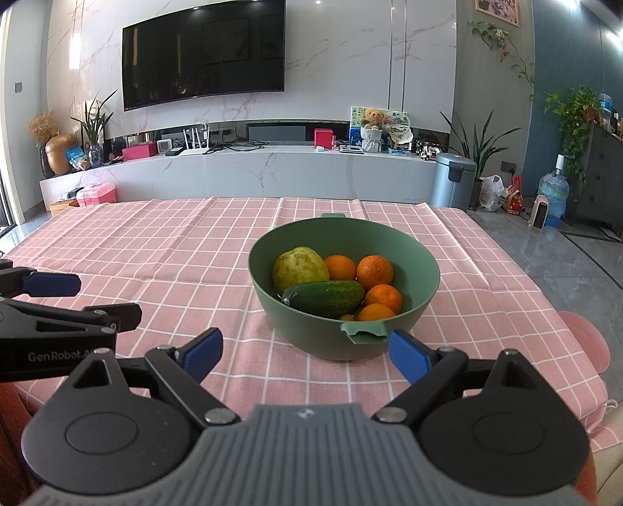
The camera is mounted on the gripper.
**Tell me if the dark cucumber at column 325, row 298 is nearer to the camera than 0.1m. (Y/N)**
N

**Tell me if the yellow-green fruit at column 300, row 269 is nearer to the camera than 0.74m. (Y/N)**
Y

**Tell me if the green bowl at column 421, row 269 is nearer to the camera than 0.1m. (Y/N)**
N

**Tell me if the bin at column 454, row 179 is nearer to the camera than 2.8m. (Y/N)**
Y

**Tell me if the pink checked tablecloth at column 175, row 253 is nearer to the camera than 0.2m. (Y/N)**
N

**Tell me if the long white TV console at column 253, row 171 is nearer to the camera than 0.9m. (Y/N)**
N

